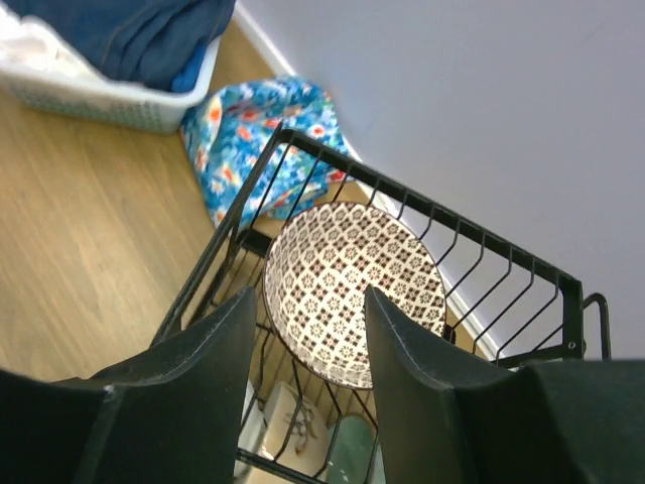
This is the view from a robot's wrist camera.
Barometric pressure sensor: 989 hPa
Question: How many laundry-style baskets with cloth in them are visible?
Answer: One

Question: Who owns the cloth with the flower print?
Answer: The photo can't show that.

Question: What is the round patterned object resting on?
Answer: It is resting on the black wire rack.

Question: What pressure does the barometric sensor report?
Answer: 989 hPa

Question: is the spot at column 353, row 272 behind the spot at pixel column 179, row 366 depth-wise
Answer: yes

